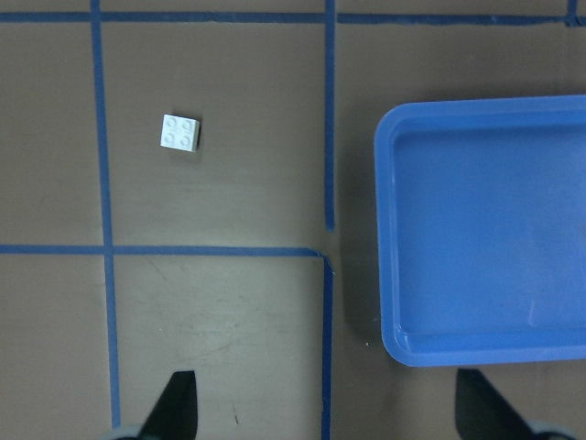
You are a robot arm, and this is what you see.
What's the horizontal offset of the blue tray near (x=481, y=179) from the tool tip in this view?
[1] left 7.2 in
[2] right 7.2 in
[2]
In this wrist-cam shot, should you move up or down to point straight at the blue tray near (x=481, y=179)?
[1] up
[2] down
[1]
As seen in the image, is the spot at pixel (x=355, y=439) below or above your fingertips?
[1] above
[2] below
[2]
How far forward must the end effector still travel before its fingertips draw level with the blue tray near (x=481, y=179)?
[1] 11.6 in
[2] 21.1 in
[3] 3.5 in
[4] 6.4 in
[1]
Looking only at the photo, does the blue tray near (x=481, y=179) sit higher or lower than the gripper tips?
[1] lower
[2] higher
[2]
